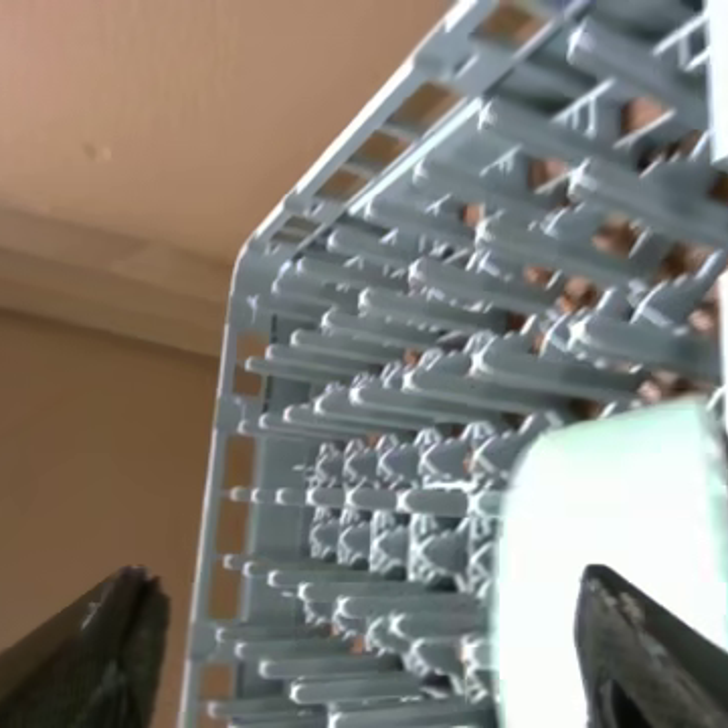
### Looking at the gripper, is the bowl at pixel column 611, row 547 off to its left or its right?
right

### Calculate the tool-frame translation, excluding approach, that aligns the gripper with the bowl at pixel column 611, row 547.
54 mm to the right; 27 mm down

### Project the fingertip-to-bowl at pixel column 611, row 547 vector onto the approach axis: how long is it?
41 mm

